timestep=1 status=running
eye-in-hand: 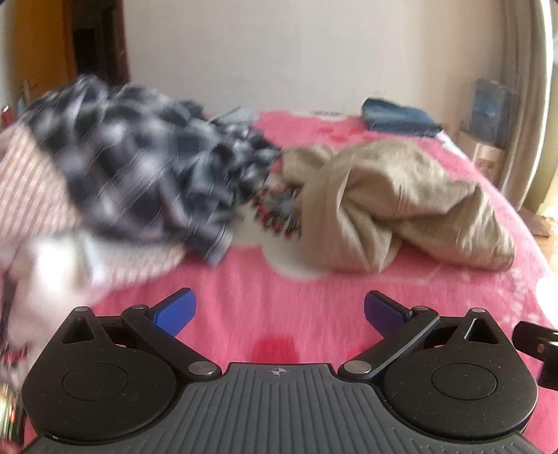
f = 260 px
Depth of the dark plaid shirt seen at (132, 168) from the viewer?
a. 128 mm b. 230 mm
b.
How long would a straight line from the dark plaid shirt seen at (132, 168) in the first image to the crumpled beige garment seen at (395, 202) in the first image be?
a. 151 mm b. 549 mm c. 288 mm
c.
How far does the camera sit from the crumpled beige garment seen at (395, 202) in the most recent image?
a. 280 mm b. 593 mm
a.
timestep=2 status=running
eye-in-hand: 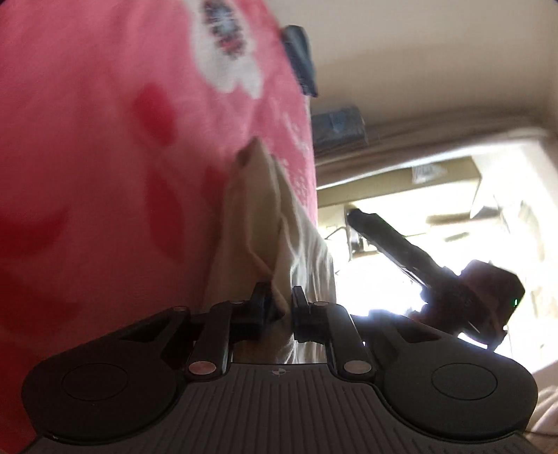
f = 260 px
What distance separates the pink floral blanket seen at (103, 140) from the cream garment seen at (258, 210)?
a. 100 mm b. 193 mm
a.
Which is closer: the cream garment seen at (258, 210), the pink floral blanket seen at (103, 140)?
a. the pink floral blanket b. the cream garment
a.
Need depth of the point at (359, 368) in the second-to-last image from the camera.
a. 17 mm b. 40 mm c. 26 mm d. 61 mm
d.
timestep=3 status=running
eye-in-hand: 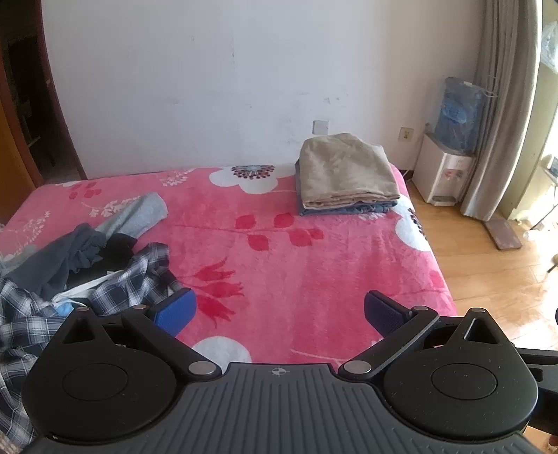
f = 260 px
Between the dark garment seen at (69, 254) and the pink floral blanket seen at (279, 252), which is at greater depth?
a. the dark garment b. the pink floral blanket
b.
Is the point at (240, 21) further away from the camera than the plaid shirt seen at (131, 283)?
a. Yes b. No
a.
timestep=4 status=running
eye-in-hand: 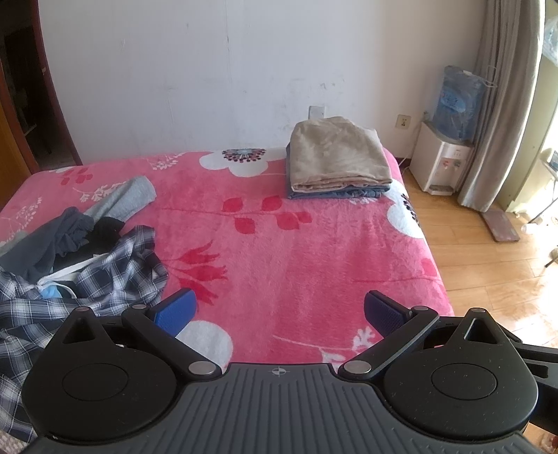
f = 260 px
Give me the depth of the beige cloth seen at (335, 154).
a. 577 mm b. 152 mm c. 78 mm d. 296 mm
a.
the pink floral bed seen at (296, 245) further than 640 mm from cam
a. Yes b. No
b.
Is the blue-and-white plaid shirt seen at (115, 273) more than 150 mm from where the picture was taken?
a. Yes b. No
a.
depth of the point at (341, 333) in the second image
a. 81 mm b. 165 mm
a.
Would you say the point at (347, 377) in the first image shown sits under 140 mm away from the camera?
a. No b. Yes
b.
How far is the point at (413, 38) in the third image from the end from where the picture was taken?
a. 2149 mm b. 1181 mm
b.
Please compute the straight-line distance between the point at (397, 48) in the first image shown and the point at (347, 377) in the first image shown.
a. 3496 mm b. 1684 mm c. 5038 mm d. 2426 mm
b.
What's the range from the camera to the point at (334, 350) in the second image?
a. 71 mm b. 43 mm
a.
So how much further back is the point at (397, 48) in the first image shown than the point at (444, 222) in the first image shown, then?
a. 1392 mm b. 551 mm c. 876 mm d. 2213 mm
c.
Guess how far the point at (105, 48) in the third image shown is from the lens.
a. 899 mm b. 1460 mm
a.
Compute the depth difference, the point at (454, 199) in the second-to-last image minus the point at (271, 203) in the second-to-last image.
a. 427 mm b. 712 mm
b.
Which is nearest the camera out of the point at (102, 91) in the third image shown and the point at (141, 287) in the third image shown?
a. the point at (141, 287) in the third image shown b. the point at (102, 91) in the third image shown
a.
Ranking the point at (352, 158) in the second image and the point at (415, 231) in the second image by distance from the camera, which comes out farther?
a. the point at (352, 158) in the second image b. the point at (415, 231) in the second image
b.
